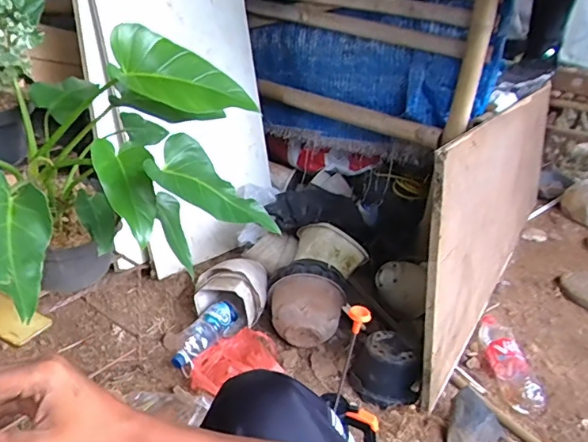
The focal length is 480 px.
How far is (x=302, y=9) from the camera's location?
171.5cm

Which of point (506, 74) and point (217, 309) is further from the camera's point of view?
point (506, 74)

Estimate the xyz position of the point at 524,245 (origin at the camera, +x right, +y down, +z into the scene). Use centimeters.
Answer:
(100.8, 10.9, 207.1)

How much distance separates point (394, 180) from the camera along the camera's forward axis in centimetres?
177.4

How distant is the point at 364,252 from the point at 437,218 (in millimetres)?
503

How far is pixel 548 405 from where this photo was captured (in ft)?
3.867

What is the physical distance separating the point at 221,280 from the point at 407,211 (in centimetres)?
80.2

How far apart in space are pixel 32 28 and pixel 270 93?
1.162 metres

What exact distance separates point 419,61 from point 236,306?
2.963 feet

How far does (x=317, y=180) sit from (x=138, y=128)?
3.678 feet

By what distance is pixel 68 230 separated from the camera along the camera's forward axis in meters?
0.907

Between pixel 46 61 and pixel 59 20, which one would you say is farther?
pixel 59 20

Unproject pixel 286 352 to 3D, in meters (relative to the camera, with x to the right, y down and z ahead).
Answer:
(-0.019, 0.361, 1.292)

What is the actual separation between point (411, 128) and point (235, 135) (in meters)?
0.642

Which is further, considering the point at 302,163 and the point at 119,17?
the point at 302,163

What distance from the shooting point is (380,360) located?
1.127m

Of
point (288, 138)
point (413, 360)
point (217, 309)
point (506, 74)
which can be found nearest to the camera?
point (413, 360)

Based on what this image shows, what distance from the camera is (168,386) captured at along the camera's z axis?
1.162 m

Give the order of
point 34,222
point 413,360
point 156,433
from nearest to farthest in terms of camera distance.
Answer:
point 156,433
point 34,222
point 413,360

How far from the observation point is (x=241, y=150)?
1771 millimetres

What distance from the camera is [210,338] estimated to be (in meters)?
1.265

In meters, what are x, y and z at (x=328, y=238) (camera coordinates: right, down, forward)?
(0.102, 0.050, 1.387)

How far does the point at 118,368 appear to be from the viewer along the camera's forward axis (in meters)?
1.201
